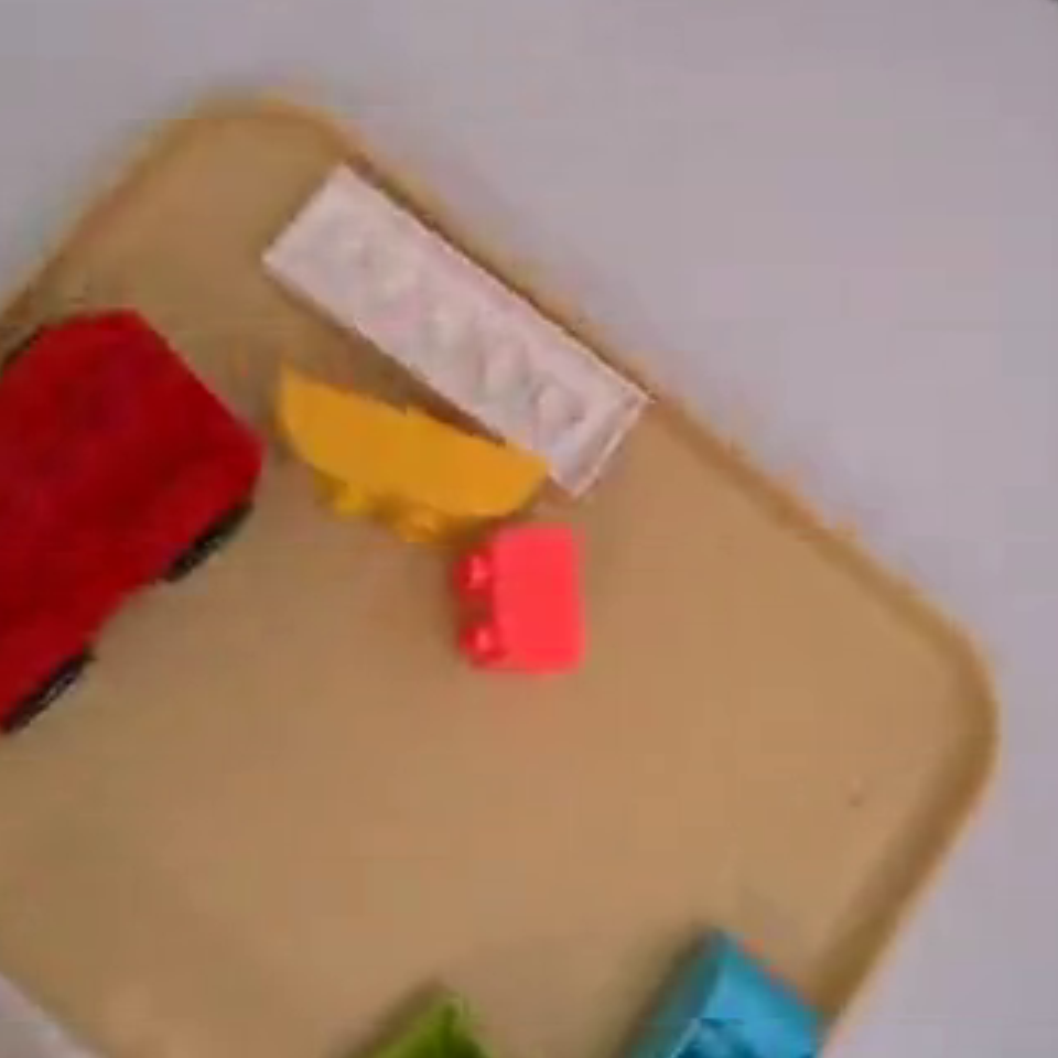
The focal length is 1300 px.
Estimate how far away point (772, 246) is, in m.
0.357
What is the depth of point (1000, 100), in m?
0.377
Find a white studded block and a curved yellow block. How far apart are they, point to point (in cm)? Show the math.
White studded block: pixel (358, 256), depth ≈ 32.0 cm
Curved yellow block: pixel (388, 461), depth ≈ 29.5 cm
Gap in the image plane ≈ 5.1 cm
Depth gap = 32.0 - 29.5 = 2.5 cm
Straight-line distance = √(gap in the image plane² + depth gap²) = √(5.1² + 2.5²) = 5.7 cm
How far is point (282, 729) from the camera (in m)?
0.312
